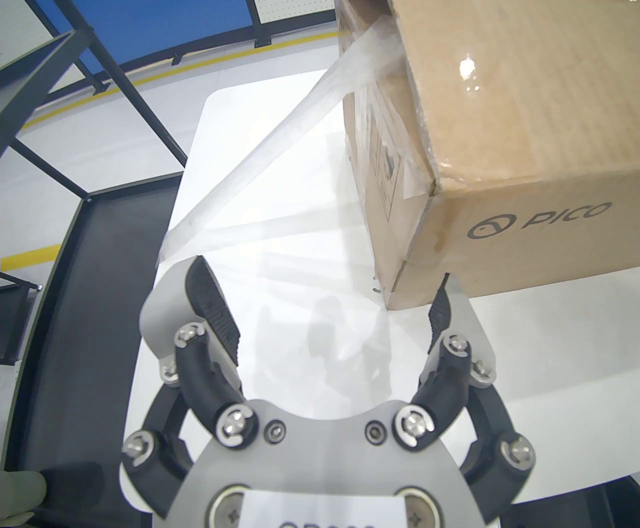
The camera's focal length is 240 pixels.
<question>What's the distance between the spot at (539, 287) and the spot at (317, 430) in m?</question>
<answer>It's about 0.257 m.</answer>
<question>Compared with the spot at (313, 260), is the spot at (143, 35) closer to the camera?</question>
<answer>no</answer>
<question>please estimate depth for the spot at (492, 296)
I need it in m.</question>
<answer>The camera is 0.217 m from the spot at (492, 296).</answer>
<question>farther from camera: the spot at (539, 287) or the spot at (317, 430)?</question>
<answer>The spot at (539, 287) is the more distant one.</answer>
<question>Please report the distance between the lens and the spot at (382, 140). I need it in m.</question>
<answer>Around 0.130 m.</answer>
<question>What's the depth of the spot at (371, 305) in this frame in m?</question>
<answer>Maybe 0.230 m.</answer>
